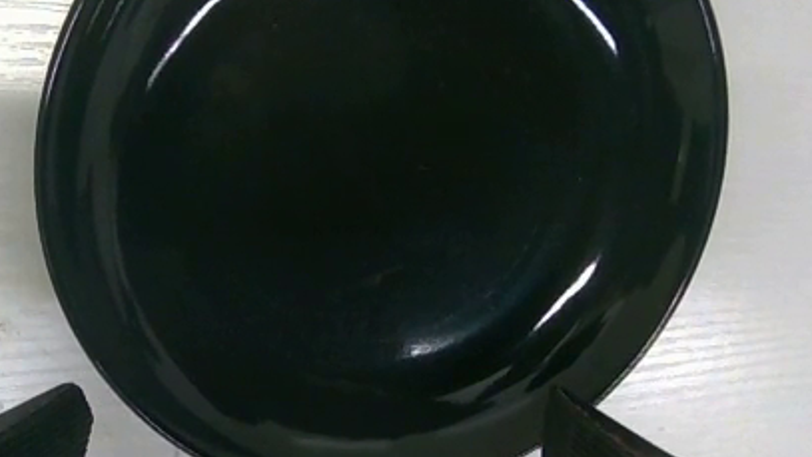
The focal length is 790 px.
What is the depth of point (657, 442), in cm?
22.9
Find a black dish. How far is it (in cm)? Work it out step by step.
Position in the image: (378, 156)
Edges: (36, 161), (723, 161)
Span in the image = 723 - 36 = 687 px
True span ≈ 14.8 cm
Depth = focal length * true span / span in the image = 790 * 14.8 / 687 = 17.0 cm
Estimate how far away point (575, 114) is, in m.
0.172
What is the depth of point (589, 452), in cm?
11.6
